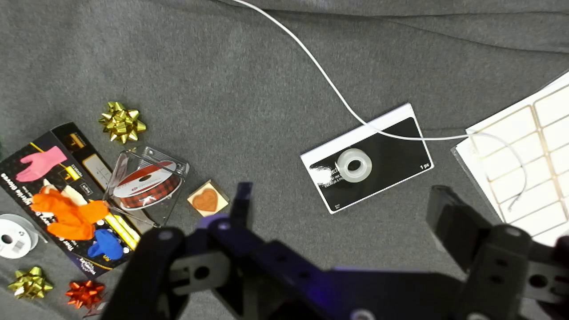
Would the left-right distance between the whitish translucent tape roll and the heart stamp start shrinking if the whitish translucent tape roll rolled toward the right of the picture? no
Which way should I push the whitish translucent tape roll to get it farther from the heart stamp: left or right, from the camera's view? right
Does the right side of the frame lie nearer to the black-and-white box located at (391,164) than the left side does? yes
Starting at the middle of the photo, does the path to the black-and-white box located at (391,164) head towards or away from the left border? away from
